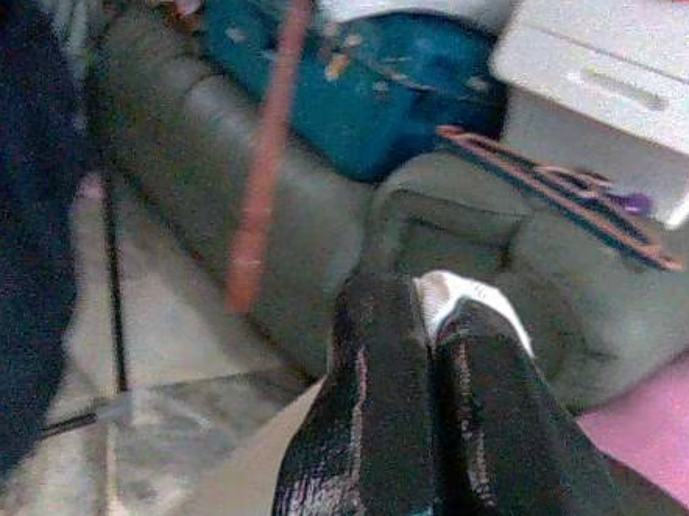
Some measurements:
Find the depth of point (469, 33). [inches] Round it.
Close to 38 in.
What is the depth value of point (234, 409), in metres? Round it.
Point (234, 409) sits about 1.12 m away.
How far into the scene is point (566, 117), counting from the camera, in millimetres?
Its depth is about 911 mm.
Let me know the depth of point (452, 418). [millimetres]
The camera is 65 mm from point (452, 418).
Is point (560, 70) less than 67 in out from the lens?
Yes
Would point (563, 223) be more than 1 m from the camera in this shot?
No
